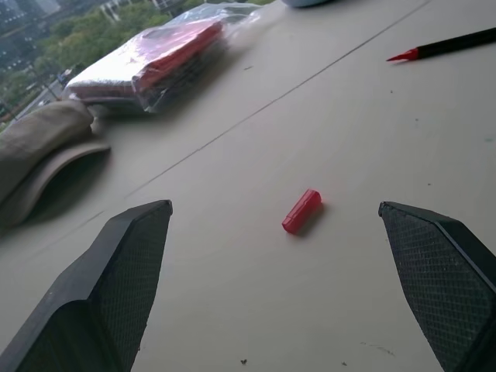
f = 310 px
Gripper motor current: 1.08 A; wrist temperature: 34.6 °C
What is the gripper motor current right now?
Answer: 1.08 A
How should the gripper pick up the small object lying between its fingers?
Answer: Line the fingers up across its narrow sides and close them gently so it doesn't roll away.
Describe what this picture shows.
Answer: A gripper with two dark fingers is over a pale tabletop holding a small red cylinder, a black brush or pen with a red tip, a clear plastic package and a greyish-brown cap, with trees and buildings visible beyond.
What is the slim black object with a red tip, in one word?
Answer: Brush
